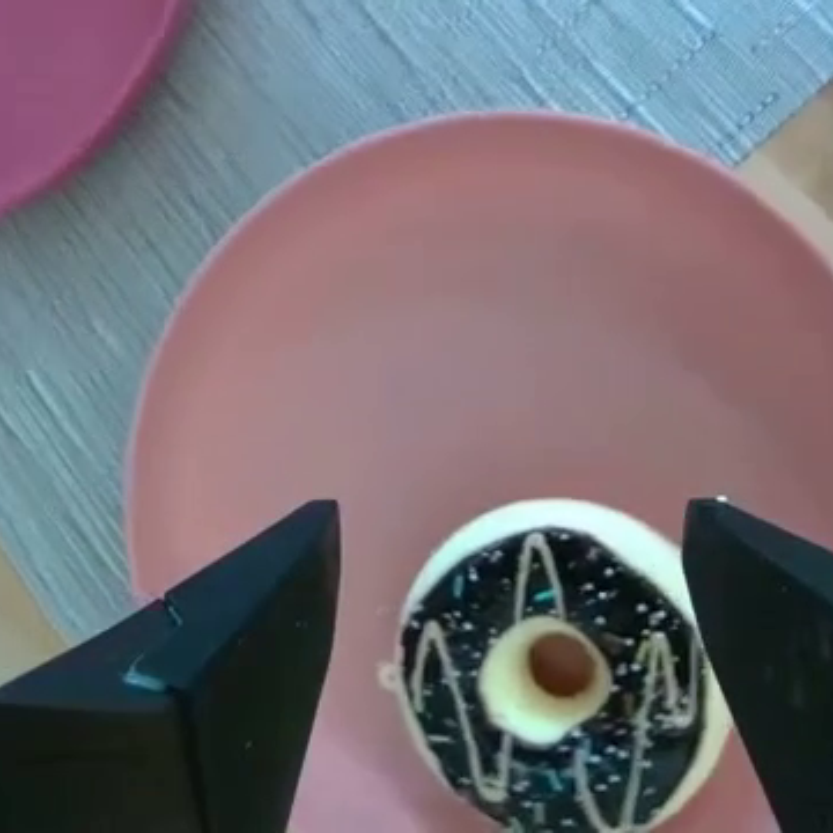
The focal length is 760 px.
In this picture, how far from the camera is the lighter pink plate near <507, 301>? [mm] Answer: Approx. 208mm.
